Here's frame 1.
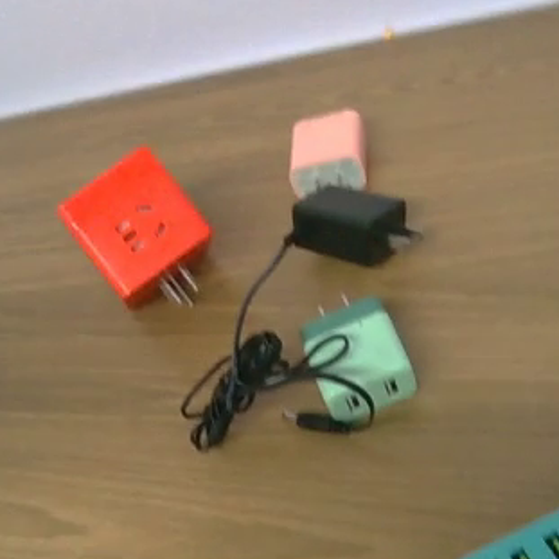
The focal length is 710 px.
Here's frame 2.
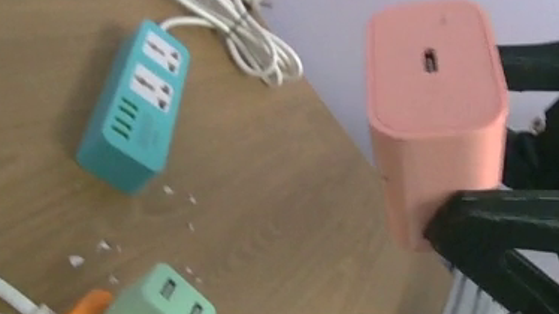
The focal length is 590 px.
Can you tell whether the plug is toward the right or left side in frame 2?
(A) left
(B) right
A

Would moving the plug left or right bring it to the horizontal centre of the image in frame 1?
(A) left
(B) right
B

